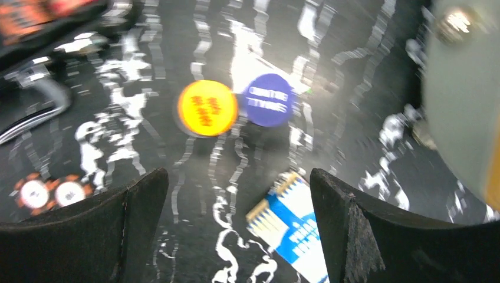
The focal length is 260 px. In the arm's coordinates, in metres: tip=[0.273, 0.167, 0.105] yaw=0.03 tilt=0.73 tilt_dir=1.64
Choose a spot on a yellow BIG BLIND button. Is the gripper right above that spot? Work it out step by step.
Yellow BIG BLIND button: pixel (207, 104)
Going straight down, the gripper lands at: (244, 148)
Error right in the image ≈ -0.032 m
Error up in the image ≈ 0.041 m
Image right, in the arm's axes = (cos(yaw), sin(yaw)) = (cos(0.03), sin(0.03)) = (1.000, 0.030)
Image up, in the arm's axes = (-sin(yaw), cos(yaw)) = (-0.030, 1.000)
Move = error right · image right + error up · image up = -0.032 · (1.000, 0.030) + 0.041 · (-0.030, 1.000) = (-0.033, 0.040) m
New position = tip + move = (0.273, 0.167) + (-0.033, 0.040) = (0.240, 0.207) m
Distance to move = √((-0.033)² + 0.040²) = 0.052 m
Lined up (within 0.02 m)? 0.052 ≥ 0.02, so no
